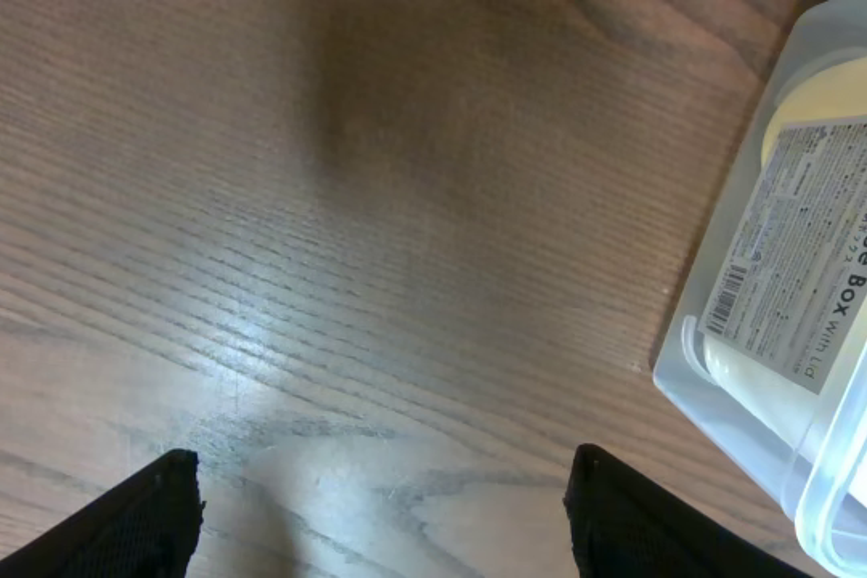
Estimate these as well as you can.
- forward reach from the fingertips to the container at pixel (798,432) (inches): 1.9
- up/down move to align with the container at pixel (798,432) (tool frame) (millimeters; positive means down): 31
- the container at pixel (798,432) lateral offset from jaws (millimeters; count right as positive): 125
